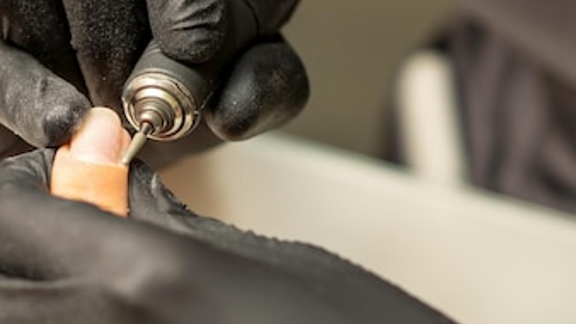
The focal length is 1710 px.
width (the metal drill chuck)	20 mm.
